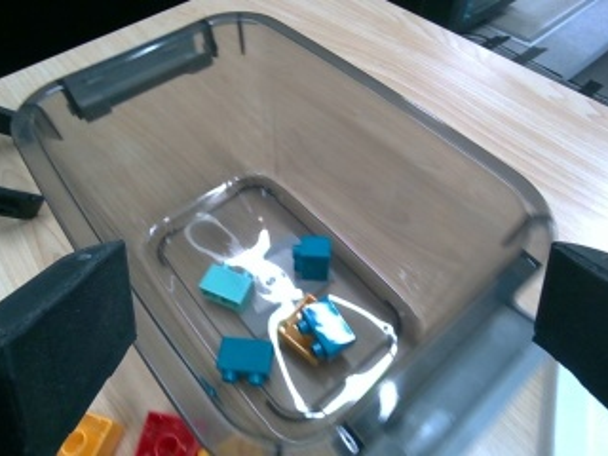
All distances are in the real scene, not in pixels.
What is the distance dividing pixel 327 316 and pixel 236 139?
0.160m

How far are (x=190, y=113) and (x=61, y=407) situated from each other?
252 mm

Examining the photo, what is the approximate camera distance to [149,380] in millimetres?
256

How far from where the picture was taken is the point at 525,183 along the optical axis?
0.176 m

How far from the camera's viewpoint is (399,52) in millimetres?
457

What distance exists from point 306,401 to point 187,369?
0.133 metres

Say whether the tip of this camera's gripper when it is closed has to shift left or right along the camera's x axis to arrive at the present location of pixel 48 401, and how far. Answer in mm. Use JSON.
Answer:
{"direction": "left", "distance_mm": 46}

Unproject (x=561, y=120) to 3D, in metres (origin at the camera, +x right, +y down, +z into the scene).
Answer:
(0.243, -0.101, 0.390)

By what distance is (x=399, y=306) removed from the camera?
11.03 inches

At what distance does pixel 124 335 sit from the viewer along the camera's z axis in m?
0.083

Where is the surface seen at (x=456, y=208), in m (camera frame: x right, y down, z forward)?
(0.076, -0.010, 0.207)

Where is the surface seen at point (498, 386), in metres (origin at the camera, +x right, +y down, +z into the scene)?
(0.064, 0.052, 0.137)

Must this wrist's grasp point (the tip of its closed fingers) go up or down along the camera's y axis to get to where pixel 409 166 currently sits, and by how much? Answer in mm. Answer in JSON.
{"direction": "up", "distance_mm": 39}

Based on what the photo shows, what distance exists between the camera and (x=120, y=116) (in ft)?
0.839

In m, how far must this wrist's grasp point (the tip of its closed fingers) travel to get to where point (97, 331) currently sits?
0.060

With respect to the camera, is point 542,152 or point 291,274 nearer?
point 291,274

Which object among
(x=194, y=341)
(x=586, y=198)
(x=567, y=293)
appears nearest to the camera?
(x=567, y=293)

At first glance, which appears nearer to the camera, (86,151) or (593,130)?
(86,151)

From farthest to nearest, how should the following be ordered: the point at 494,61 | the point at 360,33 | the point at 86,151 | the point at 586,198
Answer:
the point at 360,33 > the point at 494,61 > the point at 586,198 > the point at 86,151

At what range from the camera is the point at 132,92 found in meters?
0.252

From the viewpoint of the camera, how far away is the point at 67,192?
178mm

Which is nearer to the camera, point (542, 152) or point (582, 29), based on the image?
point (542, 152)

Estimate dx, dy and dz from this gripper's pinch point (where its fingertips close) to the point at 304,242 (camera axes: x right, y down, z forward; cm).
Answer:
(-0.7, 0.3, 16.0)

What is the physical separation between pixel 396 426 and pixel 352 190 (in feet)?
0.558

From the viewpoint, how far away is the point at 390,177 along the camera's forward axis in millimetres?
238

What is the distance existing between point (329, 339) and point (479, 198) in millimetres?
118

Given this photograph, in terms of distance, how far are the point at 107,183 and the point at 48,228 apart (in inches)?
3.83
